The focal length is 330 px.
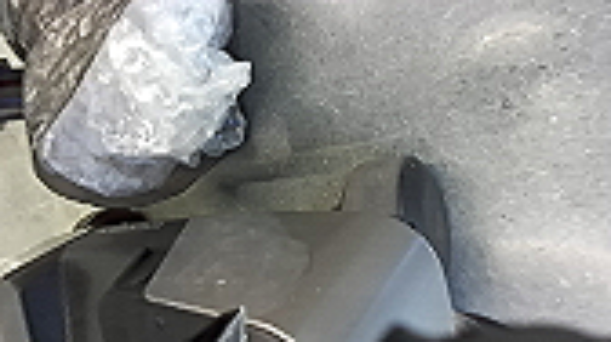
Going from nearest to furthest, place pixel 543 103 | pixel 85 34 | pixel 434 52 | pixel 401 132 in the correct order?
pixel 85 34
pixel 543 103
pixel 434 52
pixel 401 132

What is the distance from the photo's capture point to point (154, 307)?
0.712 feet

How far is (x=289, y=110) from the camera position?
0.43m

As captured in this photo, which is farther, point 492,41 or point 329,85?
point 329,85

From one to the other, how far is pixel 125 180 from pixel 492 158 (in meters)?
0.36

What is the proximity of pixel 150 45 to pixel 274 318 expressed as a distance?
222mm

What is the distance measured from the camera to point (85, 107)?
0.27m

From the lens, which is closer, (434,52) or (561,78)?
(561,78)

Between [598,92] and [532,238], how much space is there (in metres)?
0.14

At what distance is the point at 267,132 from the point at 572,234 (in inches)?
14.12

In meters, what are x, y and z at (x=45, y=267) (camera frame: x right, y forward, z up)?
(-0.318, 0.402, -0.118)

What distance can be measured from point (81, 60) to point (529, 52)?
380mm

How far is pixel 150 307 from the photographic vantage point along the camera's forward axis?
0.723 ft

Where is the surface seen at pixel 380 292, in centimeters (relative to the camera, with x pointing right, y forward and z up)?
(4.1, 17.9, -6.7)

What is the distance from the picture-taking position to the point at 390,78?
1.168 feet

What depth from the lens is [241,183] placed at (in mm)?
512

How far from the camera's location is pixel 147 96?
10.51 inches

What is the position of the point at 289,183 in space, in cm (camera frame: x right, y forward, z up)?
(-2.2, 46.5, -1.8)

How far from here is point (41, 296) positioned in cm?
39.3

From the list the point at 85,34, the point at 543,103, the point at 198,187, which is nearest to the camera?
the point at 85,34

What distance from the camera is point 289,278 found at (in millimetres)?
188

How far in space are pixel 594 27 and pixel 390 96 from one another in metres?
0.17

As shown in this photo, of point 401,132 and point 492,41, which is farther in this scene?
point 401,132
